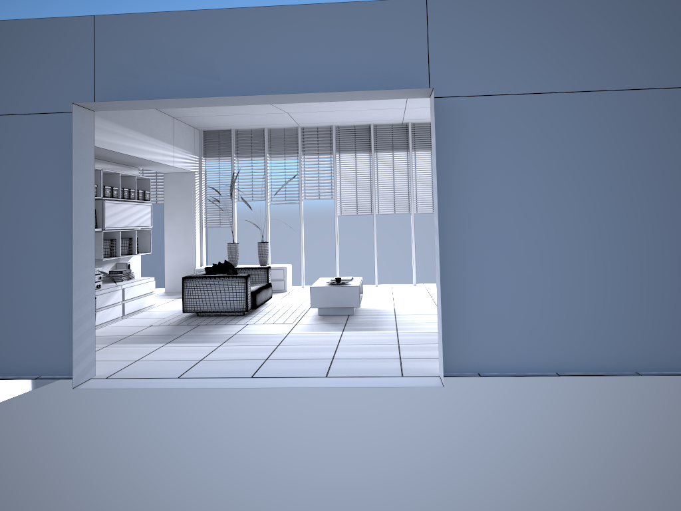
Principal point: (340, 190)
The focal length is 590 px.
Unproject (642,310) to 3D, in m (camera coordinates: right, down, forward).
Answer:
(2.36, 0.94, 4.58)

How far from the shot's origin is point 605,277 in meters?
4.62

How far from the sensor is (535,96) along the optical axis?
4726mm

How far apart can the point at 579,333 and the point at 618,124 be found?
168cm

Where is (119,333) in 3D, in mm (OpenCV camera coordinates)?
(-2559, 1659, 6784)

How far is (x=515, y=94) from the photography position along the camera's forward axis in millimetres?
4741

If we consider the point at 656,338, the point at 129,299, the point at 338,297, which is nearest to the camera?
the point at 656,338

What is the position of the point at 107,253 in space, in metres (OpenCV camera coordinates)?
(-3.29, 0.90, 8.28)

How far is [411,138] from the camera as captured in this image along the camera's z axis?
1097 centimetres

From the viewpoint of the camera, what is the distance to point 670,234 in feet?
15.1

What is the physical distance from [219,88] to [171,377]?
241cm

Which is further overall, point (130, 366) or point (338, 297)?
point (338, 297)

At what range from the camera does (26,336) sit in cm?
494

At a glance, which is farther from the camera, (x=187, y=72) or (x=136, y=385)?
(x=187, y=72)

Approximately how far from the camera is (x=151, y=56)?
16.3 feet

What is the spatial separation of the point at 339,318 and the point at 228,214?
4.17 m

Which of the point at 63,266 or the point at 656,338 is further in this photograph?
the point at 63,266

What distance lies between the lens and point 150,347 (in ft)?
19.6

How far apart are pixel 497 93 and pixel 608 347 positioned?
2.19 meters

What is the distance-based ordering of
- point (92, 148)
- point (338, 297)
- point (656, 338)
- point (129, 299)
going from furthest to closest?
1. point (129, 299)
2. point (338, 297)
3. point (92, 148)
4. point (656, 338)

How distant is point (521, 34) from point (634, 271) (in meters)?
2.08

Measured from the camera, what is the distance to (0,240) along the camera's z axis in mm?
4999

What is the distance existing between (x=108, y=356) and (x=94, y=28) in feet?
9.94
